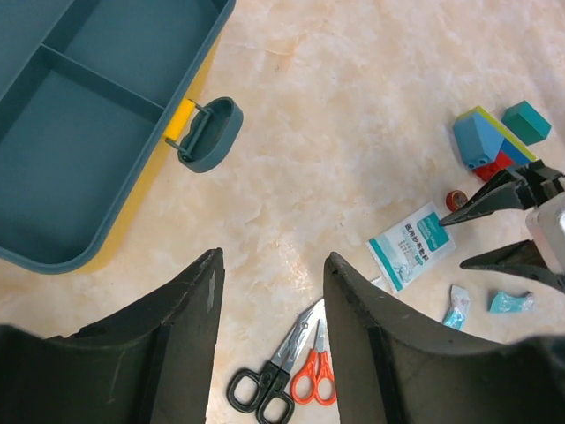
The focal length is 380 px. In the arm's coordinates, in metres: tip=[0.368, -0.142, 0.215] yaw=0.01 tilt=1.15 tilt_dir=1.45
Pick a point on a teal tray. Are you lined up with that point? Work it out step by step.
Teal tray: at (22, 150)
Where the gripper would land if it went straight down: (205, 290)
Error right in the image ≈ -0.120 m
Error up in the image ≈ 0.067 m
Image right, in the arm's axes = (cos(yaw), sin(yaw)) = (cos(0.01), sin(0.01)) = (1.000, 0.010)
Image up, in the arm's axes = (-sin(yaw), cos(yaw)) = (-0.010, 1.000)
Move = error right × image right + error up × image up = -0.120 × (1.000, 0.010) + 0.067 × (-0.010, 1.000) = (-0.121, 0.066) m
Goal = tip + move = (0.368, -0.142) + (-0.121, 0.066) = (0.247, -0.076) m
Length of the move = √((-0.121)² + 0.066²) = 0.138 m
Lined up (within 0.02 m)? 0.138 ≥ 0.02, so no
